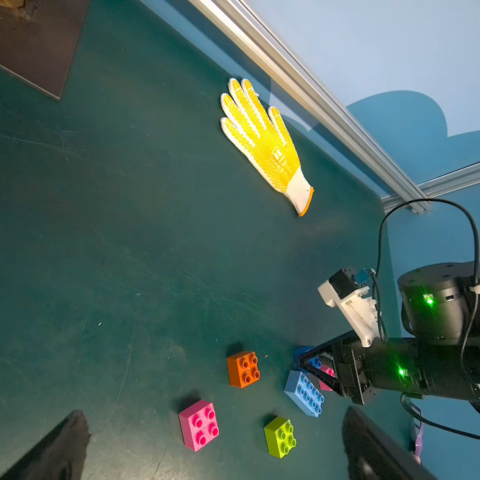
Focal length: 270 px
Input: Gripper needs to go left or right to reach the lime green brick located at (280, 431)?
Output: right
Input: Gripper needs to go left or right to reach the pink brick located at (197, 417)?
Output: left
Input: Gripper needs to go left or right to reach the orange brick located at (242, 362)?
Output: right
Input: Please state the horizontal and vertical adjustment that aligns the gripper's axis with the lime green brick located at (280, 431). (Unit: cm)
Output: 7.9 cm to the right, then 24.5 cm down
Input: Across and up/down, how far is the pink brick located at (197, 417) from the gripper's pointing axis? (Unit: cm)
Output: 1.8 cm to the left, then 16.1 cm down
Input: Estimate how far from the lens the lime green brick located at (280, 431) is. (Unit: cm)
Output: approximately 33.1 cm
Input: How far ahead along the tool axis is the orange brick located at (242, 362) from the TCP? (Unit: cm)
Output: approximately 15.8 cm
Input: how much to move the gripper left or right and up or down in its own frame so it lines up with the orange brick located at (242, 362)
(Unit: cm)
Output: 3.0 cm to the right, then 15.5 cm down
